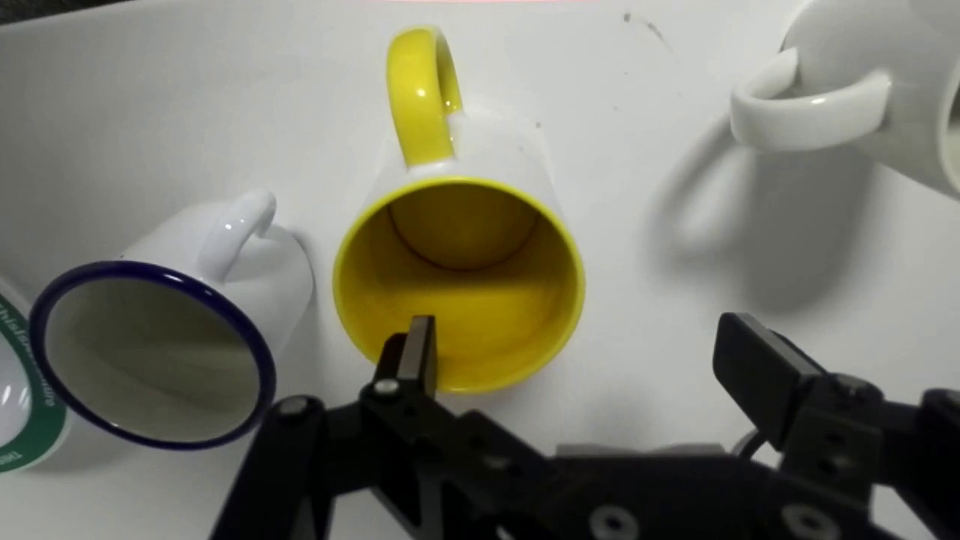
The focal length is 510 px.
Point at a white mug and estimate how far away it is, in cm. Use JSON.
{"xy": [161, 323], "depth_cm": 25.5}
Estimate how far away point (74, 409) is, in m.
0.209
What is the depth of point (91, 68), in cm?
22.4
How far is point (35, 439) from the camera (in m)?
0.265
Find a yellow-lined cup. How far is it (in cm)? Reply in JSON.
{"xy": [458, 253], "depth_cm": 25.9}
